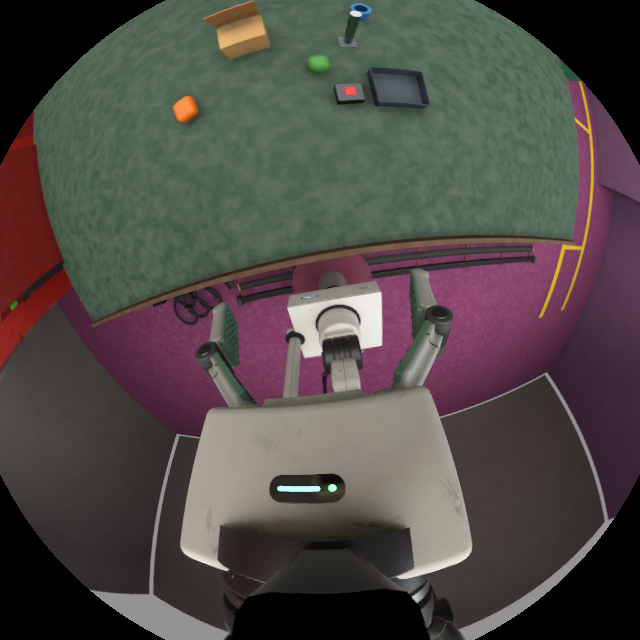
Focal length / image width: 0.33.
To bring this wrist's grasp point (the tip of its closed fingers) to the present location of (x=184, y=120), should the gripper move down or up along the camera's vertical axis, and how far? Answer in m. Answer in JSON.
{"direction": "up", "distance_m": 0.535}

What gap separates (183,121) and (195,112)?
4.3 cm

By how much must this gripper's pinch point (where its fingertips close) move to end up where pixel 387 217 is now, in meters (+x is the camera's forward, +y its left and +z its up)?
(0.406, -0.201, 0.287)

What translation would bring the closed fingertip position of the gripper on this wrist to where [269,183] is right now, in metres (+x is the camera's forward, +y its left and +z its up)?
(0.340, 0.138, 0.360)

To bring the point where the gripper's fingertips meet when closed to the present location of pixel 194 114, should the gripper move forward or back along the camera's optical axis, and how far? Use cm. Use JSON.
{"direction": "forward", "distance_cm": 15.9}

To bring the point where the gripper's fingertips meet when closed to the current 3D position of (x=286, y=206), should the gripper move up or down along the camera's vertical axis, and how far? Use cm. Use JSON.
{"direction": "up", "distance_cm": 30.4}

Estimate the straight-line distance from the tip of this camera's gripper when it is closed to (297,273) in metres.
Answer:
1.08

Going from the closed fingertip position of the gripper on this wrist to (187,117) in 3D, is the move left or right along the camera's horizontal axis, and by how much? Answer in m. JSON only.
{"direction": "left", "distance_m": 0.361}

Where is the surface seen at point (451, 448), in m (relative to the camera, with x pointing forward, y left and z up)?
(2.655, -2.201, -2.151)

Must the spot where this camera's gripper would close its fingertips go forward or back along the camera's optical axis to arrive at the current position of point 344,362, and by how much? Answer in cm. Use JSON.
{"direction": "forward", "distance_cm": 50.4}

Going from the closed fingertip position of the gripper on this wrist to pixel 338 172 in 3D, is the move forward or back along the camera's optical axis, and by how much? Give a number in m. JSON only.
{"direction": "forward", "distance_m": 0.327}

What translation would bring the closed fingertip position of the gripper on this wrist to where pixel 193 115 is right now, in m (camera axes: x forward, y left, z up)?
(0.160, 0.347, 0.546)

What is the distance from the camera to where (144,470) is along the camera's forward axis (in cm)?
235.1

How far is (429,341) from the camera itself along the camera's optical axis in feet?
0.31

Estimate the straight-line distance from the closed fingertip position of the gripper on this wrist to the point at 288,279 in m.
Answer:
1.36

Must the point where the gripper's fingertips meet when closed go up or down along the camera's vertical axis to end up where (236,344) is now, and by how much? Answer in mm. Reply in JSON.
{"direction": "down", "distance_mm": 34}

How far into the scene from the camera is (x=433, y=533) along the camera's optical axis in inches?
0.99

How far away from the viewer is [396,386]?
0.08 meters
